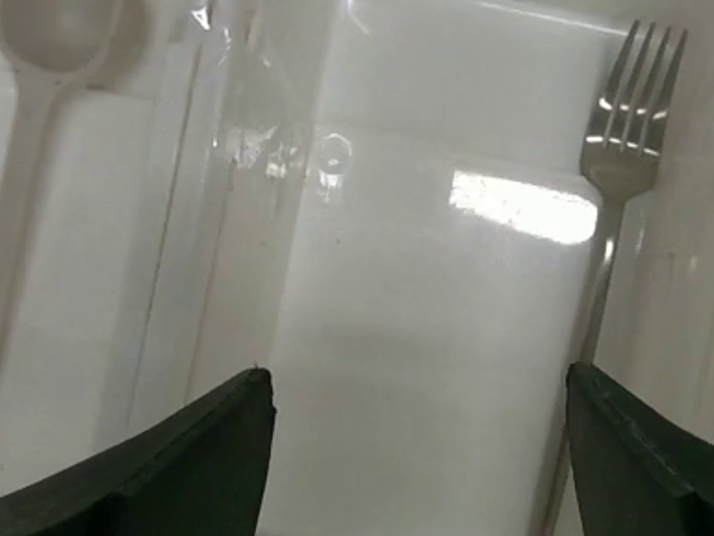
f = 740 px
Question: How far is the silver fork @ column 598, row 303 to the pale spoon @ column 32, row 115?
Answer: About 20.6 cm, straight-line.

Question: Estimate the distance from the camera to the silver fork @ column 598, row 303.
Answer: Looks like 24.6 cm.

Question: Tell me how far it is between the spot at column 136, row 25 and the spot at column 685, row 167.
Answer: The distance is about 18.7 cm.

